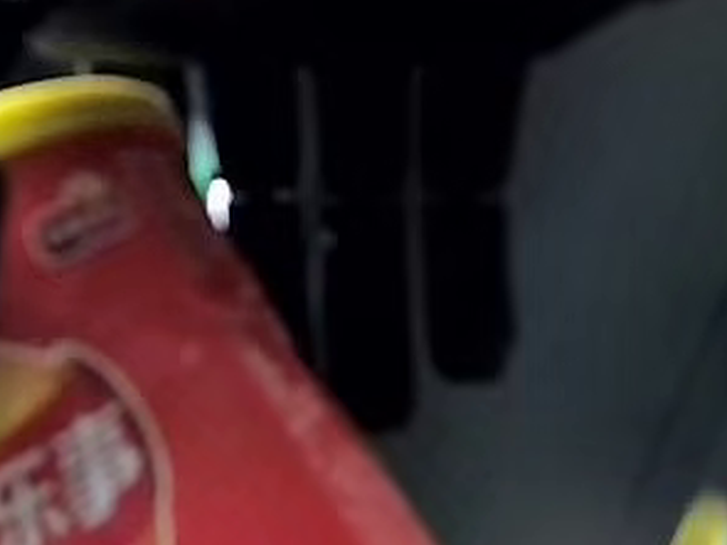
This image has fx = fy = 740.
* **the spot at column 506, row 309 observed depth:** 0.119 metres.
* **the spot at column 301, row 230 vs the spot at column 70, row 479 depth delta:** 0.035 metres.
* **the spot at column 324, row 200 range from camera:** 0.114 metres.
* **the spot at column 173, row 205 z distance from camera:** 0.092 metres.
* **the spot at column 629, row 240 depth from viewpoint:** 0.527 metres.
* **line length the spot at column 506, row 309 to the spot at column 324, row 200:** 0.034 metres.
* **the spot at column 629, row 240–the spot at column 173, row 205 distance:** 0.483 metres.
